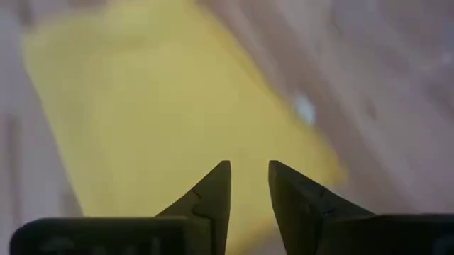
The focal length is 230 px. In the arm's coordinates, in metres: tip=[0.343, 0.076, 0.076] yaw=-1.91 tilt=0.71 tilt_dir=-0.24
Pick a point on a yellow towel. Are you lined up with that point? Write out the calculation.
Yellow towel: pixel (163, 107)
Going straight down, the gripper lands at: (248, 187)
Error right in the picture ≈ -0.081 m
Error up in the picture ≈ 0.076 m
Picture right, in the arm's axes = (cos(yaw), sin(yaw)) = (cos(-1.91), sin(-1.91)) = (-0.333, -0.943)
Picture up, in the arm's axes = (-sin(yaw), cos(yaw)) = (0.943, -0.333)
Move = error right × picture right + error up × picture up = -0.081 × (-0.333, -0.943) + 0.076 × (0.943, -0.333) = (0.099, 0.051) m
Goal = tip + move = (0.343, 0.076) + (0.099, 0.051) = (0.442, 0.127) m
Length of the move = √(0.099² + 0.051²) = 0.111 m
Lined up (within 0.02 m)? 0.111 ≥ 0.02, so no
